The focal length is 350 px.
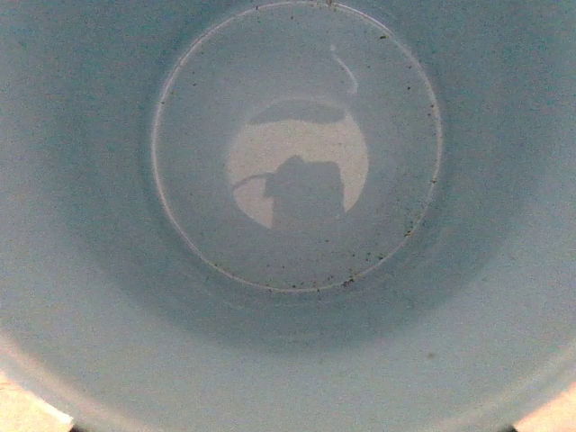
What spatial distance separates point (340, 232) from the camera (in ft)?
0.40

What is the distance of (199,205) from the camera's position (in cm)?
11.9

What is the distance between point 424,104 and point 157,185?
96 millimetres

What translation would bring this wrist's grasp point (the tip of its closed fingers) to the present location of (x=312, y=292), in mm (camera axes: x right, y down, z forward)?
(8, -10, 23)

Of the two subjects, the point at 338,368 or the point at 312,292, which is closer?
the point at 338,368

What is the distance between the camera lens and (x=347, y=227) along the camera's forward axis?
123 millimetres

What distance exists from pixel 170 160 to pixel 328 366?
84 millimetres

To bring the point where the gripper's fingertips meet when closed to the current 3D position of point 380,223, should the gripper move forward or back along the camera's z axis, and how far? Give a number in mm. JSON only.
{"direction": "forward", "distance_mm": 30}

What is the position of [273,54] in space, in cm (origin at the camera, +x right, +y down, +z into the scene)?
(-0.4, -5.8, 12.5)

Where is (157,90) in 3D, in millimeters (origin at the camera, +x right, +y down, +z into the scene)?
(-41, -41, 114)

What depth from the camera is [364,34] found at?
4.92 inches

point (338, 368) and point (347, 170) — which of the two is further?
point (347, 170)

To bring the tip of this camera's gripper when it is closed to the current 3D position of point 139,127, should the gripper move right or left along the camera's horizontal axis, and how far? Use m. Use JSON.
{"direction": "left", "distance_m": 0.047}

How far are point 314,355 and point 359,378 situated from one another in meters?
0.01

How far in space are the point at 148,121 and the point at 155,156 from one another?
11 mm

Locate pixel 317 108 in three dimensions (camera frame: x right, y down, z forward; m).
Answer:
(0.012, -0.039, 0.126)

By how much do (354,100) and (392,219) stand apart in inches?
1.75

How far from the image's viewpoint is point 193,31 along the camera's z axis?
0.382ft

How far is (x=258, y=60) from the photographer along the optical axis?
125mm

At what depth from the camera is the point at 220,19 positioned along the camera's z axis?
121 mm

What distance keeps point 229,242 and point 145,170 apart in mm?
36

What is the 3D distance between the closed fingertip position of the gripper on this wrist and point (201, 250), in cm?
4.4

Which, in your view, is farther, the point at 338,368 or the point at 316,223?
the point at 316,223

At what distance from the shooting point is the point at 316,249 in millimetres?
121

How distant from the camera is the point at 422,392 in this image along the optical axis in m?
0.06
